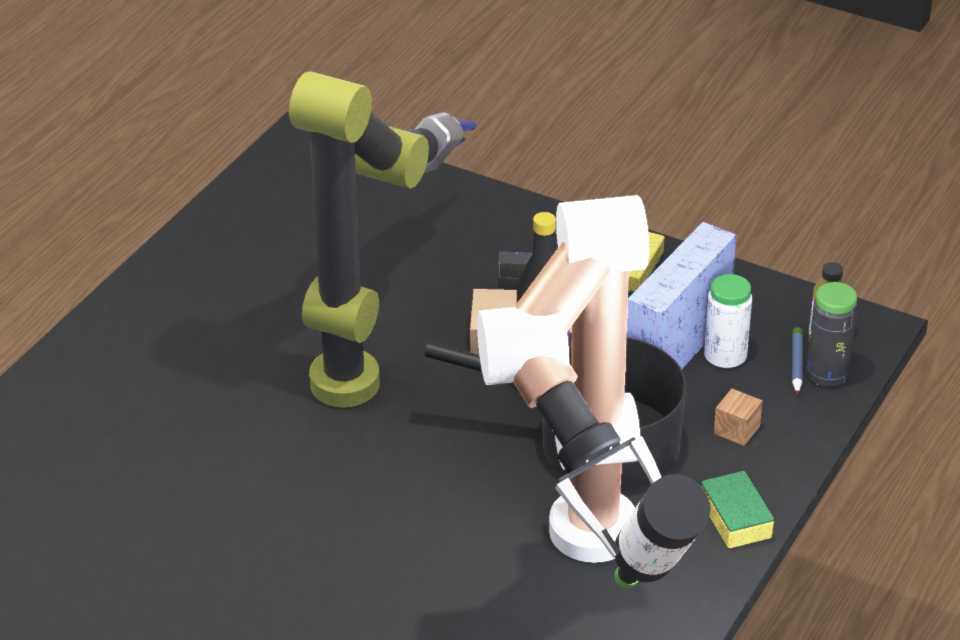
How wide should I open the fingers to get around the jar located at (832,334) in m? 0.06 meters
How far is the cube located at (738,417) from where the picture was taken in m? 3.24 meters
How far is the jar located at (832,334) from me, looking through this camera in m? 3.29 meters
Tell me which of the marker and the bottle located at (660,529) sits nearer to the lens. The bottle
